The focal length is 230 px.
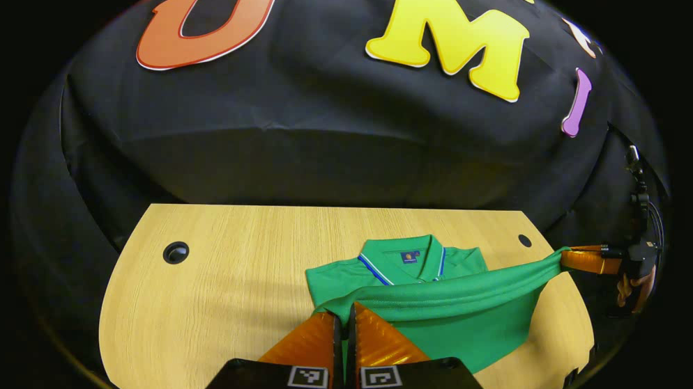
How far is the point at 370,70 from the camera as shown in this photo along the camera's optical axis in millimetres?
315

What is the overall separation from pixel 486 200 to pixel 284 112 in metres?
0.572

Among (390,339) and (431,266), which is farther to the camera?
(431,266)

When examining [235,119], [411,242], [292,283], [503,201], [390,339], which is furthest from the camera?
[503,201]

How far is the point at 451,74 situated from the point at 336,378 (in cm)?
47.0

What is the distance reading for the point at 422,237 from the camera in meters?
0.419

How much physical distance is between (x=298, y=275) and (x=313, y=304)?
0.060 metres

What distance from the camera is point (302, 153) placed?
0.393 m

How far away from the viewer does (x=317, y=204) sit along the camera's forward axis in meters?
0.476

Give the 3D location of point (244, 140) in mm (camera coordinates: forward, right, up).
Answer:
(356, -179, 113)

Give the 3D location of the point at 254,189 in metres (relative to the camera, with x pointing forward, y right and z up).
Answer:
(0.425, -0.186, 0.015)

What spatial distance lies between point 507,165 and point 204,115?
67.8cm

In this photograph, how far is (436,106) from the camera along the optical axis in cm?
36.0

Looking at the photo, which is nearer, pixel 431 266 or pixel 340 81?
pixel 340 81

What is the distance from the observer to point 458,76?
0.324 m

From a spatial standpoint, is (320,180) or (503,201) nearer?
(320,180)

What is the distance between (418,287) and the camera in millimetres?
169

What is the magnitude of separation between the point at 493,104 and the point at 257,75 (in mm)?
449

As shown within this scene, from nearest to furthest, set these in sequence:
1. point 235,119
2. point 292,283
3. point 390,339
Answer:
point 390,339 < point 292,283 < point 235,119

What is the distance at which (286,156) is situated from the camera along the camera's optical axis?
393mm

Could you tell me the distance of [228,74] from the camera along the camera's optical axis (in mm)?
281

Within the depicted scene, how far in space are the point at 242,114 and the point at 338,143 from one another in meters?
0.180

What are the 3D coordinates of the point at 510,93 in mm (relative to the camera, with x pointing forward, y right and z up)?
(340, 351, 265)
